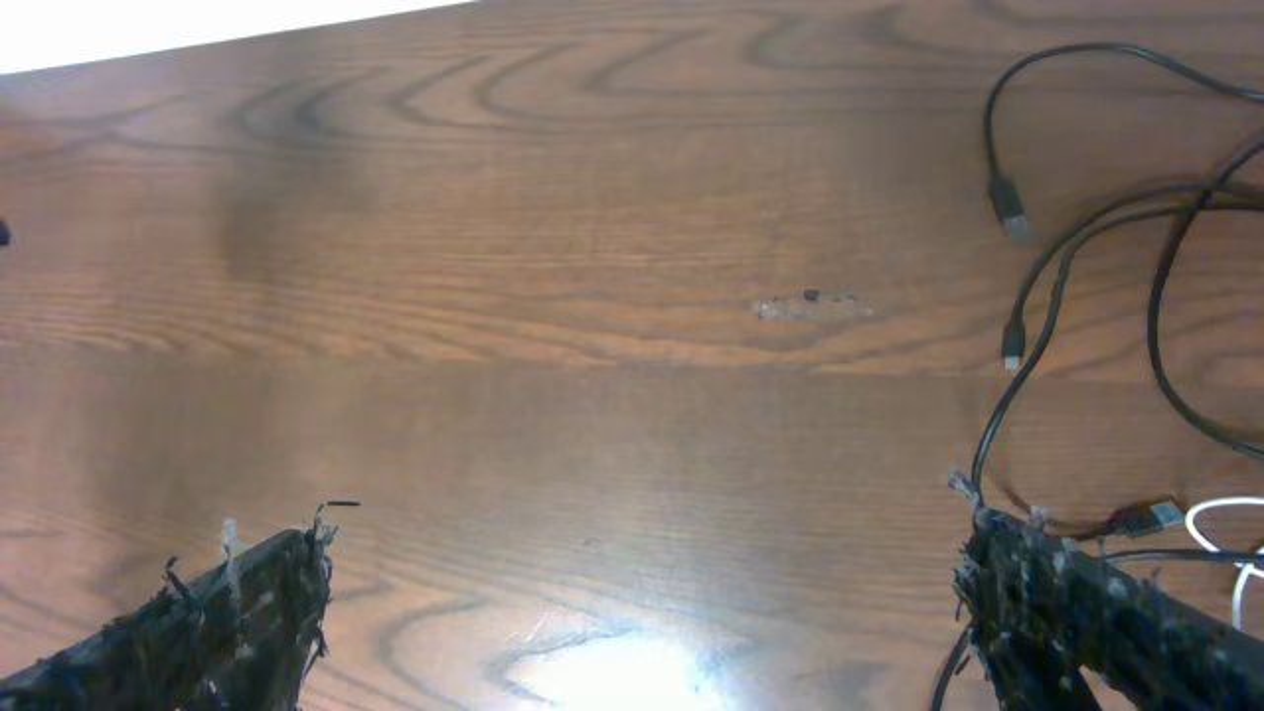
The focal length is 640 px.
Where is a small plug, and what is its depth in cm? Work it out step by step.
Location: (1002, 190)
Edge pixels: (997, 175), (1019, 240)
Span in the image = √((1019 − 997)² + (240 − 175)²) = 69 px
Real span ≈ 4.7 cm
Depth = focal length × real span / span in the image = 640 × 4.7 / 69 = 43.6 cm
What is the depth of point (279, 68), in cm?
66.4
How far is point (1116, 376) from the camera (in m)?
0.389
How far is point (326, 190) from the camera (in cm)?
60.5
